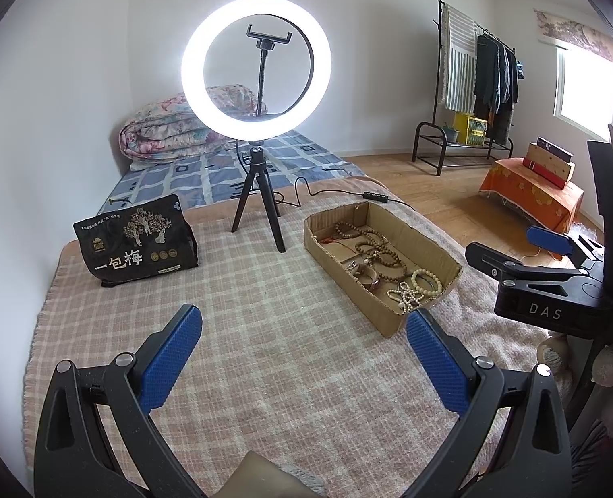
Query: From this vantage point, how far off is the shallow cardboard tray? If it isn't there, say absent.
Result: I'd say 408 millimetres.
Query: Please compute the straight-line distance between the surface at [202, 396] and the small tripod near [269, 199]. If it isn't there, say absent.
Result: Roughly 357 millimetres in a straight line.
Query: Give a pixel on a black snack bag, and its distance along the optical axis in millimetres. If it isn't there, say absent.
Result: [138, 241], 380 millimetres
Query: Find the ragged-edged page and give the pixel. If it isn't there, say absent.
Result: absent
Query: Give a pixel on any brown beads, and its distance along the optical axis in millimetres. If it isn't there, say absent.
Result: [375, 245], 463 millimetres
